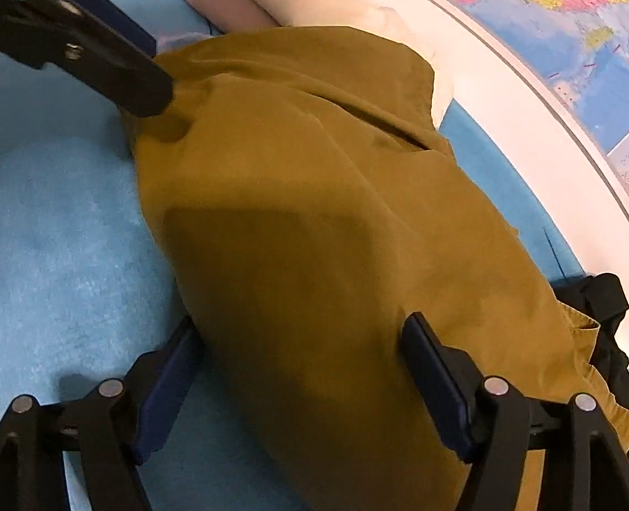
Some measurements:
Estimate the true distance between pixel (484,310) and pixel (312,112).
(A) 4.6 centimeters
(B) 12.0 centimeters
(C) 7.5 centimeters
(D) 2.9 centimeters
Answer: B
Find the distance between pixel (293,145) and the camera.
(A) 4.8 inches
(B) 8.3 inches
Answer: A
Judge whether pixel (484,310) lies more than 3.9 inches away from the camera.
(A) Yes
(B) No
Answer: A
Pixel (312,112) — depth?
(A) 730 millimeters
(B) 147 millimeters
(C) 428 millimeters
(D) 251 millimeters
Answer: B
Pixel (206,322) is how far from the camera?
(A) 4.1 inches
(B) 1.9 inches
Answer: A
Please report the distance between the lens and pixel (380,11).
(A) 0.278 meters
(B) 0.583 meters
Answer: A
